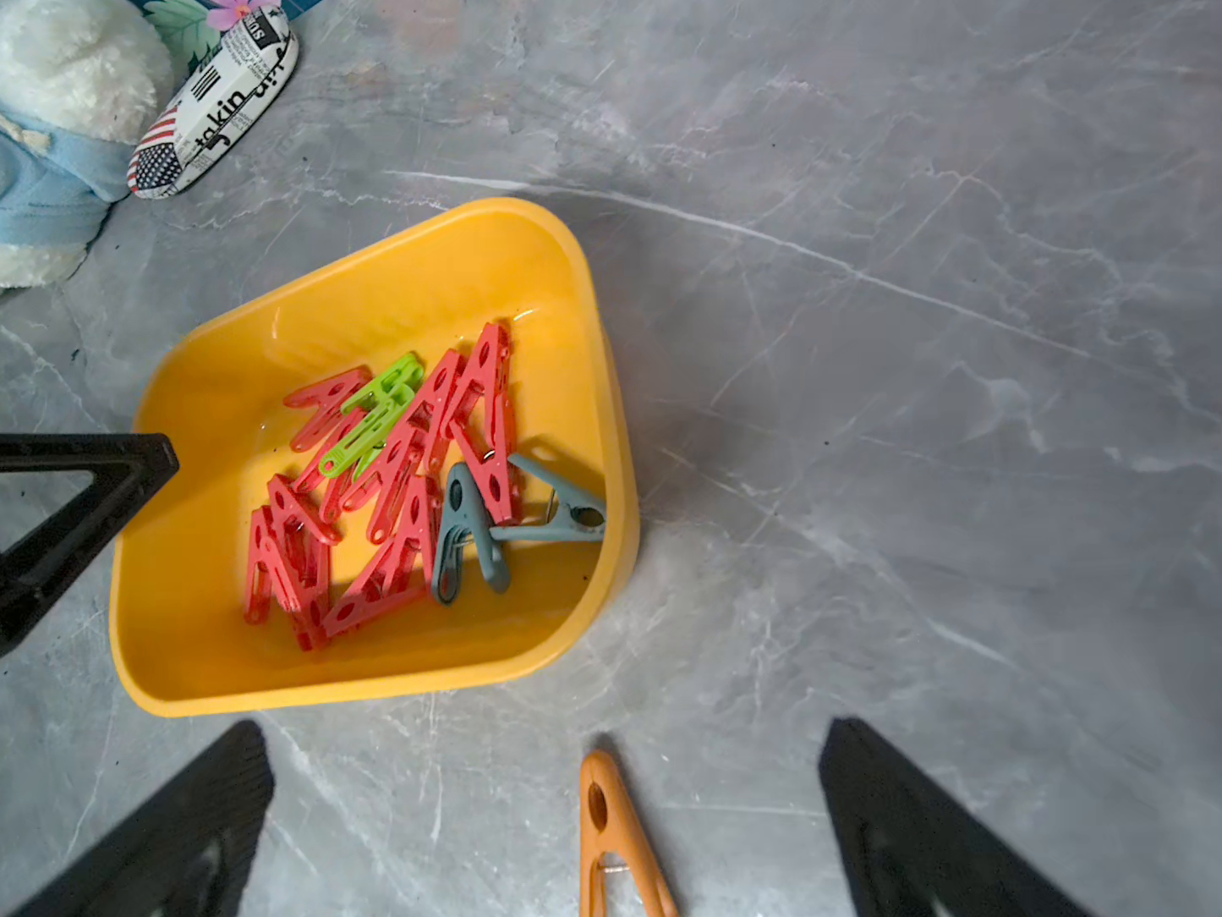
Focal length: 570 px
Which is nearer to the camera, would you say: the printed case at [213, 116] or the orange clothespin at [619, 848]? orange clothespin
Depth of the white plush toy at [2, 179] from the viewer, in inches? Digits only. 15.4
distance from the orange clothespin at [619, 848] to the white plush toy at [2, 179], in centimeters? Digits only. 53.1
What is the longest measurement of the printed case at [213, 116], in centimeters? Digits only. 15.9
